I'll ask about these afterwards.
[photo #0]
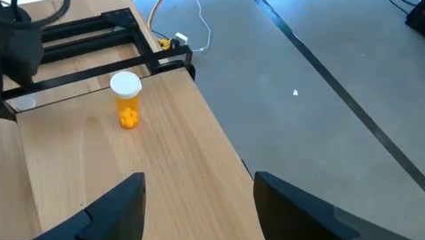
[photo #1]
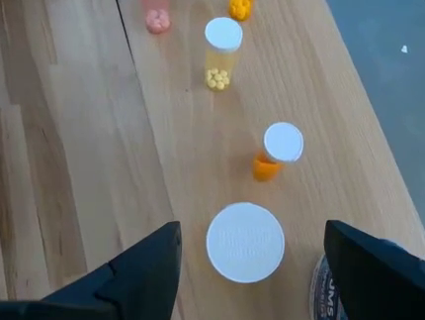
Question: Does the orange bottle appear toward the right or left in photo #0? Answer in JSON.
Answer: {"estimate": "left"}

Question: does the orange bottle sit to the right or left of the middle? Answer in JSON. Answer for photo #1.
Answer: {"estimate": "right"}

